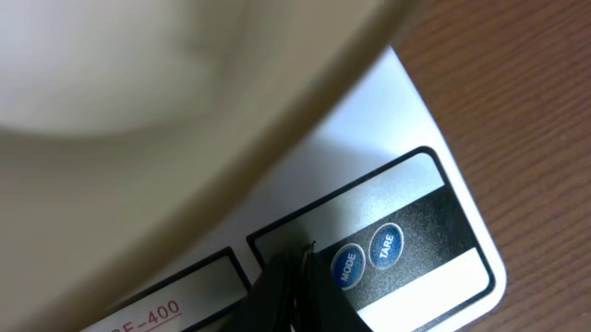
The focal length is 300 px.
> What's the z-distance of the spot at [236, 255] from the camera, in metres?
It's roughly 0.096 metres from the lens.
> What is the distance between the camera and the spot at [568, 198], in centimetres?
Maybe 11.9 centimetres.
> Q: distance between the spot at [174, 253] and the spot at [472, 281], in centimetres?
Straight line: 9.9 centimetres.
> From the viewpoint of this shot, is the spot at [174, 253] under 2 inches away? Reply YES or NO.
NO
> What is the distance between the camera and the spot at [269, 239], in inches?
Depth: 3.8 inches.
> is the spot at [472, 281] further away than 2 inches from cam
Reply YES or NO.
YES
